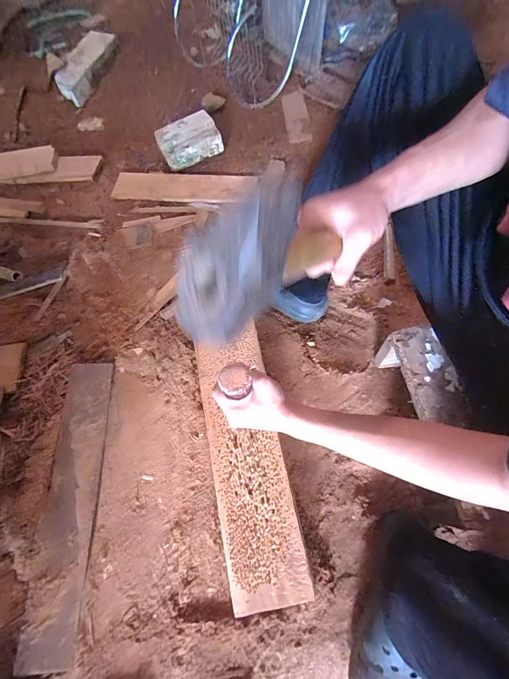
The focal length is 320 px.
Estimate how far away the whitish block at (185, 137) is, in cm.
91.4
